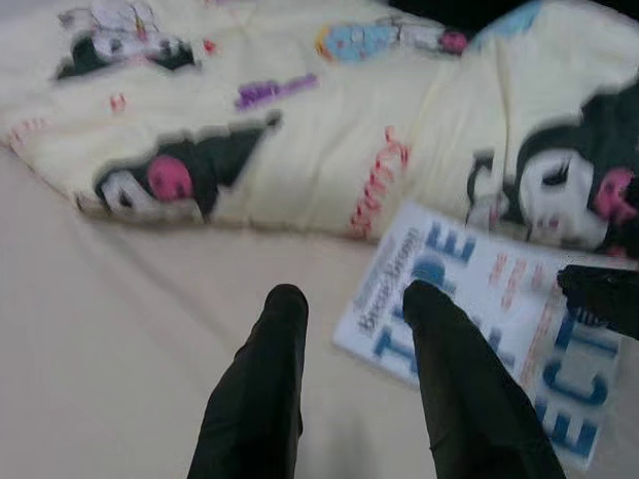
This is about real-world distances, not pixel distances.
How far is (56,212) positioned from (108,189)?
11.4 centimetres

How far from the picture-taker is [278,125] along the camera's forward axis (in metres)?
0.380

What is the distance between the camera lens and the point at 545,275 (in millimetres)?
336

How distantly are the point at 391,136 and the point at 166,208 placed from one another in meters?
0.225

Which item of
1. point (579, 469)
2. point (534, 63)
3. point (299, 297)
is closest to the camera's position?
point (299, 297)

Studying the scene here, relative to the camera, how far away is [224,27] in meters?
0.653

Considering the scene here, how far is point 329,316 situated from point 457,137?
19.6cm

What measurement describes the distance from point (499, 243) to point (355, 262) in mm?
130

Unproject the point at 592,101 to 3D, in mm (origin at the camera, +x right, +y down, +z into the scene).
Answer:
(241, -123, 367)

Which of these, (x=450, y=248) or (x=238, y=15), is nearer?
(x=450, y=248)

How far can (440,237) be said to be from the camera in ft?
1.212

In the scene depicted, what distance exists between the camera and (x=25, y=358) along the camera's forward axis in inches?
14.02

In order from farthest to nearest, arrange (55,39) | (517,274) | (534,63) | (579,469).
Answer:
(55,39), (534,63), (517,274), (579,469)

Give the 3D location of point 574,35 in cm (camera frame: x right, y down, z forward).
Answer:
(26.2, -21.0, 42.6)

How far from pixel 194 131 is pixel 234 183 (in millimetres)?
71

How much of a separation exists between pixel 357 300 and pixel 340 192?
99mm

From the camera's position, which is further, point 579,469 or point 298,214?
point 298,214

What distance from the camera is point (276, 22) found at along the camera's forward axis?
0.659m

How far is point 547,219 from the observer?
350 mm

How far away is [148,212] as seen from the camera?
41.7 centimetres

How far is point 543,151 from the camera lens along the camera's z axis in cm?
34.8

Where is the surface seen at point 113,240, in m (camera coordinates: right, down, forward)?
(-0.214, 0.001, 0.439)
